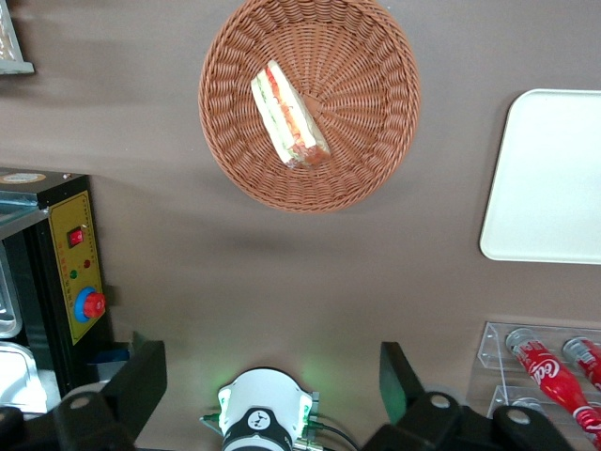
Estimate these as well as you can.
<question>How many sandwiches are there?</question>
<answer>There is one sandwich.</answer>
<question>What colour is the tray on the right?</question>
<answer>White</answer>
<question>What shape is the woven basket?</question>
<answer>Round</answer>
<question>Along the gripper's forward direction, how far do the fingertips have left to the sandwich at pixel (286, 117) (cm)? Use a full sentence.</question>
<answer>Along where the gripper points, the separation between its tips and the sandwich at pixel (286, 117) is 31.3 centimetres.</answer>
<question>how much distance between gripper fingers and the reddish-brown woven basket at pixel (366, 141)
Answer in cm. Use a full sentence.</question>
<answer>The gap between the jaw tips and the reddish-brown woven basket at pixel (366, 141) is about 43.2 centimetres.</answer>
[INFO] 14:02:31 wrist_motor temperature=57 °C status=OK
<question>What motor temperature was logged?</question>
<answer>57 °C</answer>
